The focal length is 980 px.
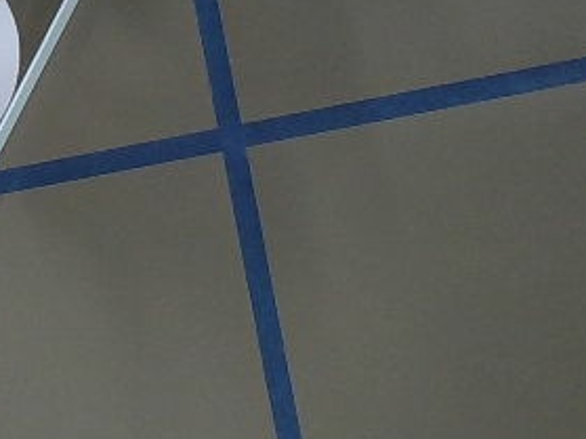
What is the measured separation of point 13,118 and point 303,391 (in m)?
0.163

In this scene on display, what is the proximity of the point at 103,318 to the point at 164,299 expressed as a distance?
26 millimetres

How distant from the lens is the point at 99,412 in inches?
15.46

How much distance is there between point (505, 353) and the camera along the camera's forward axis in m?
0.402

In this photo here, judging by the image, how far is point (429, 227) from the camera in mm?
403

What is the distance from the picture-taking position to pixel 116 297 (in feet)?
1.298

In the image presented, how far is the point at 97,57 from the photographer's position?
0.400 meters

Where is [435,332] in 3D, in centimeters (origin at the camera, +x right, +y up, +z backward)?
(5.7, -4.6, -40.1)

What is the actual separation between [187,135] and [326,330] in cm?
9.8

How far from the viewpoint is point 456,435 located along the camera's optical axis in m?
0.400

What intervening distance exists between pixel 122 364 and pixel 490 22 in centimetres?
20.6

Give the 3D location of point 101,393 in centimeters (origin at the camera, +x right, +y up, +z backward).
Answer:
(-7.8, -7.1, -39.3)

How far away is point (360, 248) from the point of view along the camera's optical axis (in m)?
0.402

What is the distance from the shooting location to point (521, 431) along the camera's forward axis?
40.1 centimetres

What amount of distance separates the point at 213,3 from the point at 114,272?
11.8cm

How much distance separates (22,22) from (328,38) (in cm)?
12.7

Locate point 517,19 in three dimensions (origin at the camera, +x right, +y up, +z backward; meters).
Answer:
(0.092, 0.082, -0.409)

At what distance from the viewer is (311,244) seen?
40.1cm
